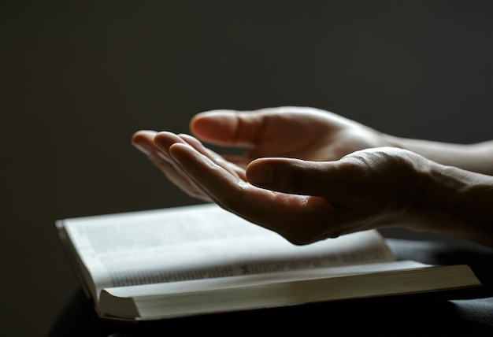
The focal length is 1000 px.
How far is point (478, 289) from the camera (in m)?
0.545
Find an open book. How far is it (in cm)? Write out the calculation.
Pixel: (230, 264)
Opposite edges: (69, 255), (476, 277)
Apparent size = √((476 − 69)² + (277 − 255)²) = 408 px
True size ≈ 25.0 cm
Distance from the camera = focal length × true size / apparent size = 1000 × 25.0 / 408 = 61.3 cm
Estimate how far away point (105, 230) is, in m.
0.675
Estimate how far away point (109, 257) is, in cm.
62.7
